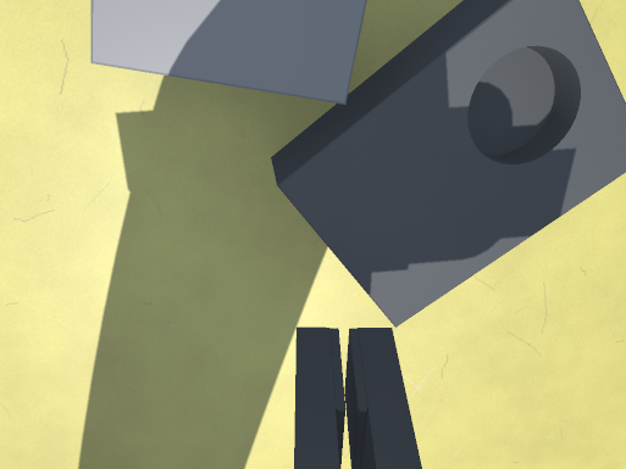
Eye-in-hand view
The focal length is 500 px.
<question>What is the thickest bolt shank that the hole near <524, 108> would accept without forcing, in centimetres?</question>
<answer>3.1 cm</answer>
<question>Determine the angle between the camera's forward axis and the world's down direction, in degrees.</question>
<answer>23°</answer>
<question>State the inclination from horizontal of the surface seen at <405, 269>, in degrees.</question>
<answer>0°</answer>
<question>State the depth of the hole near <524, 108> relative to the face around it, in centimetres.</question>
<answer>1.3 cm</answer>
